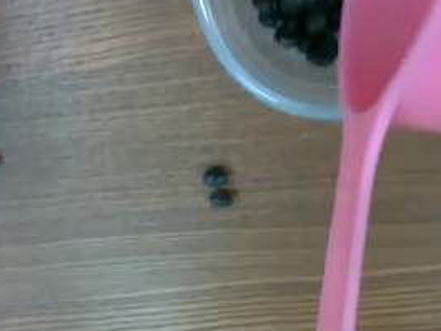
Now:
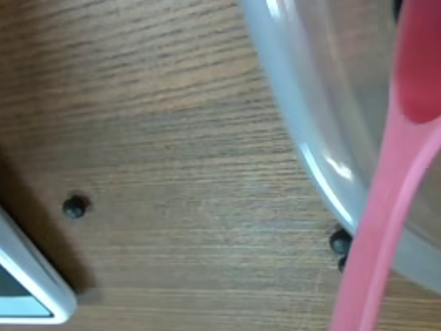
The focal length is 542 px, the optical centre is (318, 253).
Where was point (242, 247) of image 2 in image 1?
[131, 191]
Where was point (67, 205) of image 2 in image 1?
out of view
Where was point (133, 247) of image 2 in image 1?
[34, 199]
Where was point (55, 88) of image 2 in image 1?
out of view
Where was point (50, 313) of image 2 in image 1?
out of view
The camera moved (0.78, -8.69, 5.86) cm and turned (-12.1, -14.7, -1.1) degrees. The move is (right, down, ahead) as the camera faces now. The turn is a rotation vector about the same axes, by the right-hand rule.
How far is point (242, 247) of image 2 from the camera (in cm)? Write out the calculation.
Match in image 1: (131, 191)
Lens distortion: small
Without the rotation = (131, 191) rotated by (12.1, 14.7, 1.1) degrees = (275, 74)
Parallax in y = 74 - 247 = -173 px
Pixels from centre = 74 - 253 = -179 px
Depth = (focal length × move down - pixels from centre × move ahead) / parallax = (542 × (-8.69) - (-179) × 5.86) / (-173) = (-4709.98 - (-1048.94)) / (-173) = -3661.04 / (-173) = 21.2 cm
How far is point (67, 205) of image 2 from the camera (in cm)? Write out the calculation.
Match in image 1: out of view, so can't triangulate
Depth by eye ≈ 22.0 cm
